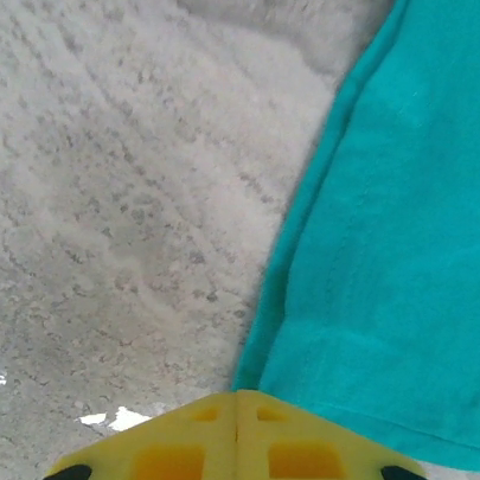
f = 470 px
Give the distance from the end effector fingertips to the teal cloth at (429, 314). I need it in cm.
6.4 centimetres away.
